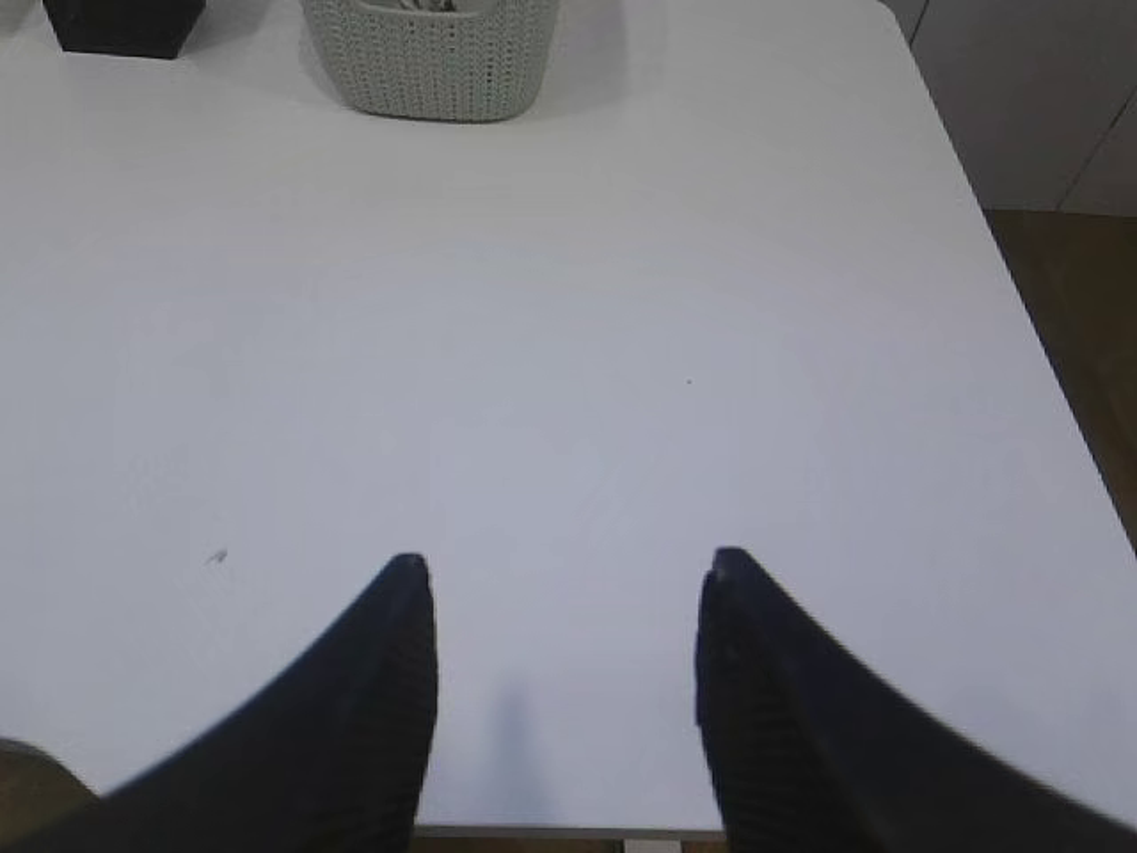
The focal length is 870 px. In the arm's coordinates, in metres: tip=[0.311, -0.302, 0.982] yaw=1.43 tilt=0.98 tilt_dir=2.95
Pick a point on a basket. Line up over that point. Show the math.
Basket: pixel (434, 54)
Going straight down, the gripper lands at: (513, 794)
Error right in the image ~ -0.049 m
Error up in the image ~ 0.380 m
Image right, in the arm's axes = (cos(yaw), sin(yaw)) = (cos(1.43), sin(1.43)) = (0.140, 0.990)
Image up, in the arm's axes = (-sin(yaw), cos(yaw)) = (-0.990, 0.140)
Move = error right * image right + error up * image up = -0.049 * (0.140, 0.990) + 0.380 * (-0.990, 0.140) = (-0.383, 0.005) m
Target = tip + move = (0.311, -0.302) + (-0.383, 0.005) = (-0.072, -0.297) m
Length of the move = sqrt((-0.383)**2 + 0.005**2) = 0.383 m
Lined up before the move (within 0.02 m)? 0.383 >= 0.02, so no
